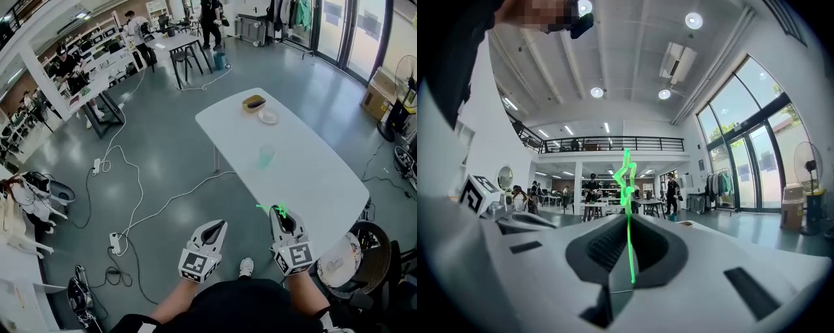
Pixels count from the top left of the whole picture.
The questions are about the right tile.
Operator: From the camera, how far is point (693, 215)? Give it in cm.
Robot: Close to 315.0 centimetres.
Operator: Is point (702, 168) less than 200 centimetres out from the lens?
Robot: No.
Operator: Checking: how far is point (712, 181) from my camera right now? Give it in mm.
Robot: Estimated at 2924 millimetres.
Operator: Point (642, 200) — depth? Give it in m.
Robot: Close to 3.148 metres.
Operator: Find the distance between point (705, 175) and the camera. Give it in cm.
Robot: 363.9 centimetres or so.
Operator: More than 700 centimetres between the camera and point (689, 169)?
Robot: No.
